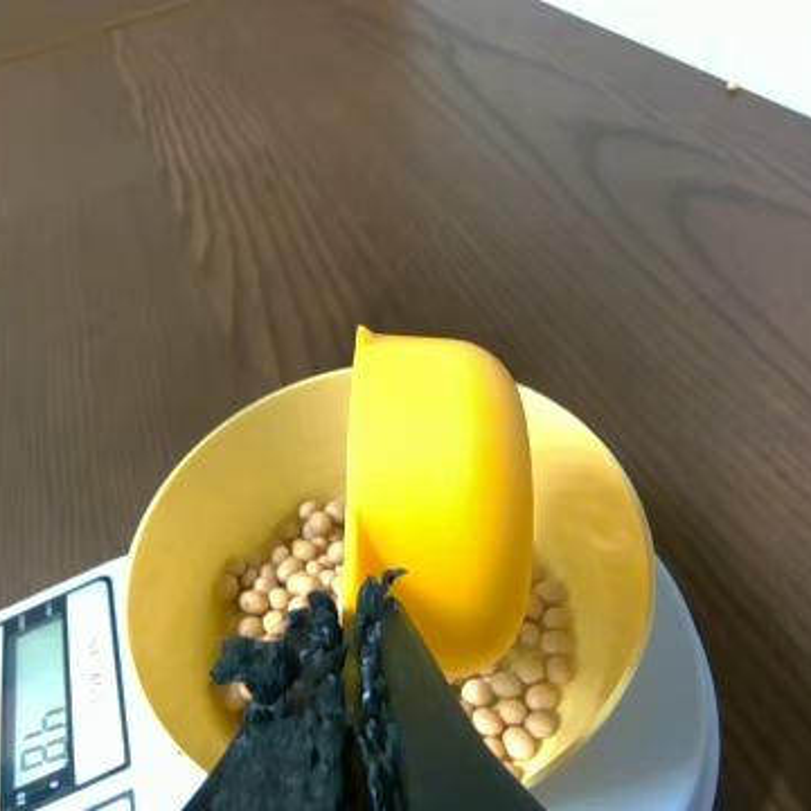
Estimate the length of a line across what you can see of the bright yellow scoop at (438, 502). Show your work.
True size ~ 3.0 cm
Edge pixels: (348, 500), (532, 506)
Size in the image = sqrt((532 - 348)**2 + (506 - 500)**2) = 184 px
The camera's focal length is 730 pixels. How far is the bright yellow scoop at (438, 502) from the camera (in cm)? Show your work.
Depth = focal length * true size / size in the image = 730 * 3.0 / 184 = 11.9 cm
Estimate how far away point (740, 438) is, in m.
0.268
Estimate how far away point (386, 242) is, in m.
0.401
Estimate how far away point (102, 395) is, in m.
0.355
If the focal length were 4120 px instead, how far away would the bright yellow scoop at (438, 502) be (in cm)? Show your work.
Depth = focal length * true size / size in the image = 4120 * 3.0 / 184 = 67.2 cm
